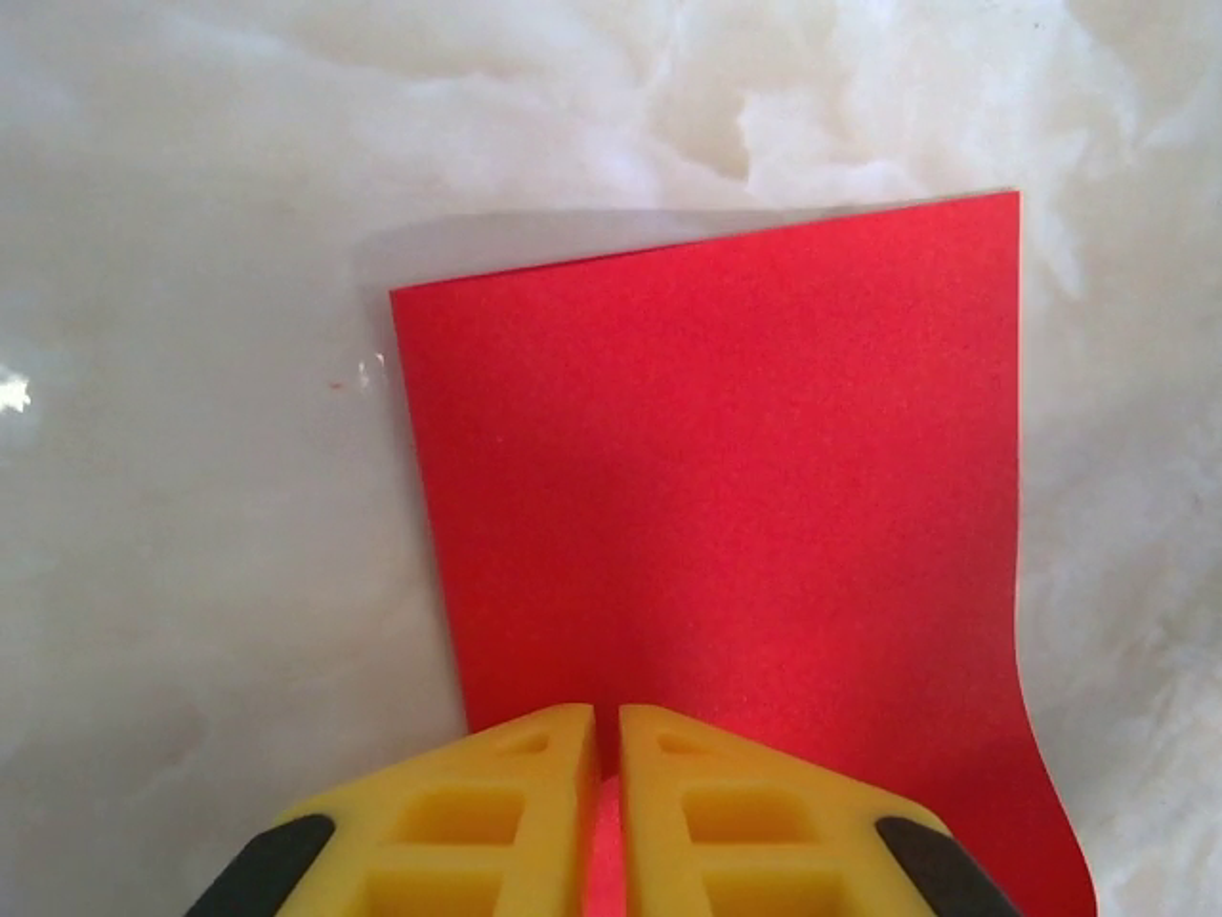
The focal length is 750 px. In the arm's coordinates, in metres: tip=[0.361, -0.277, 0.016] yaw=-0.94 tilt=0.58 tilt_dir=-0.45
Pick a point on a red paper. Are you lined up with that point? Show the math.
Red paper: pixel (718, 467)
Spot straight below the gripper: (604, 738)
Error right in the picture ≈ 0.016 m
Error up in the picture ≈ 0.033 m
Picture right, in the arm's axes = (cos(yaw), sin(yaw)) = (cos(-0.94), sin(-0.94)) = (0.590, -0.808)
Picture up, in the arm's axes = (-sin(yaw), cos(yaw)) = (0.808, 0.590)
Move = error right × picture right + error up × picture up = 0.016 × (0.590, -0.808) + 0.033 × (0.808, 0.590) = (0.036, 0.007) m
Target = tip + move = (0.361, -0.277) + (0.036, 0.007) = (0.397, -0.270) m
Length of the move = √(0.036² + 0.007²) = 0.037 m
Lined up (within 0.02 m)? 0.037 ≥ 0.02, so no
